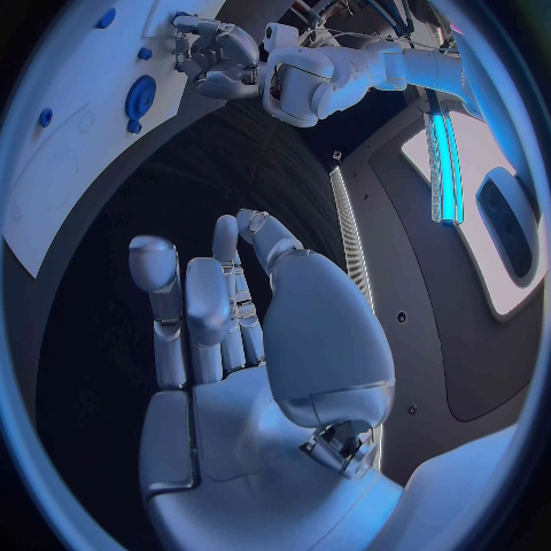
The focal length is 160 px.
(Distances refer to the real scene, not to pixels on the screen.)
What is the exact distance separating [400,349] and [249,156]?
69.24 inches

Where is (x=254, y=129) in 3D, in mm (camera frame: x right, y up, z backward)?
(-171, 1190, -1305)

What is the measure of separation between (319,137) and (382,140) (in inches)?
43.35

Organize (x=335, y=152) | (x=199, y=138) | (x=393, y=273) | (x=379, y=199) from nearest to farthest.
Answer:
(x=199, y=138) < (x=393, y=273) < (x=379, y=199) < (x=335, y=152)

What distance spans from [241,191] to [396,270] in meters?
1.442

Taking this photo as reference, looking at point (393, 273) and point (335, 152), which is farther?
point (335, 152)

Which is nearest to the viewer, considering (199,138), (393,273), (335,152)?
(199,138)

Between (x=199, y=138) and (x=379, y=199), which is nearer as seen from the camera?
(x=199, y=138)

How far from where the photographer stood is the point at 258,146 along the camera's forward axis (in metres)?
1.245

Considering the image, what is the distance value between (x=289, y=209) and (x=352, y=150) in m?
2.220

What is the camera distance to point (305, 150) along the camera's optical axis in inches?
84.17

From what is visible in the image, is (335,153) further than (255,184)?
Yes

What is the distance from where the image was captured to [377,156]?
5.659ft

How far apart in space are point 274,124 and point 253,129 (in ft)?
2.125

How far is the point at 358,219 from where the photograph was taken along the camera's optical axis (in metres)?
1.757

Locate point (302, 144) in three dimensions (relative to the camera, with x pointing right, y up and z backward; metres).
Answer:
(0.510, 1.710, -2.149)

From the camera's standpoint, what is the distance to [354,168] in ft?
6.926

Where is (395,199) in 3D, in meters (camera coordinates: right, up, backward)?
(1.411, 0.694, -1.345)

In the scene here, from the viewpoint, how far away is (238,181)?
36.53 inches

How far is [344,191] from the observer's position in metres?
2.136

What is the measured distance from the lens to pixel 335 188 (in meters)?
2.314

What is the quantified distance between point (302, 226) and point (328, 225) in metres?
0.594

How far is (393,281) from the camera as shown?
46.26 inches
